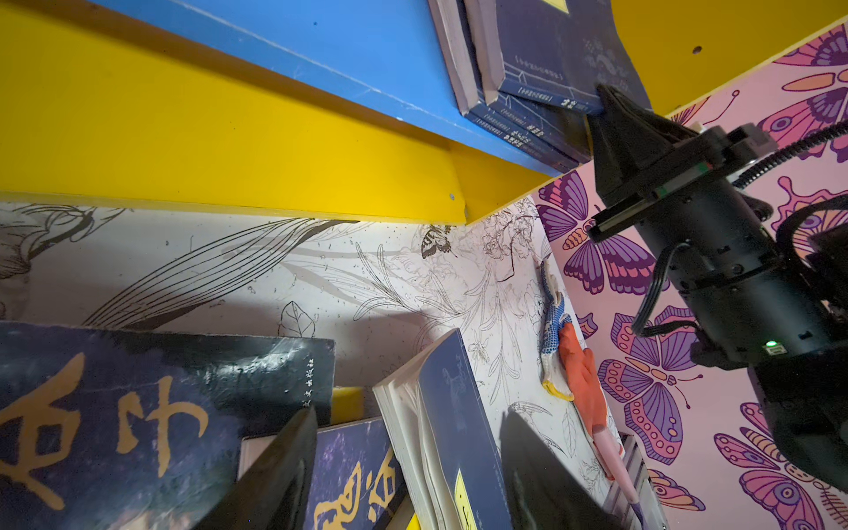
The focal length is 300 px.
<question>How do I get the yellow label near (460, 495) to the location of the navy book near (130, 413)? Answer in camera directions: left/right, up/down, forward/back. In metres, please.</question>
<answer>Left by 0.149 m, then up by 0.084 m, then back by 0.070 m.</answer>
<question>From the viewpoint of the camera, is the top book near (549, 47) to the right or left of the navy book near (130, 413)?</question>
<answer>Right.</answer>
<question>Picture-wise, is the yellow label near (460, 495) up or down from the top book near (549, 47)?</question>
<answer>Down.</answer>
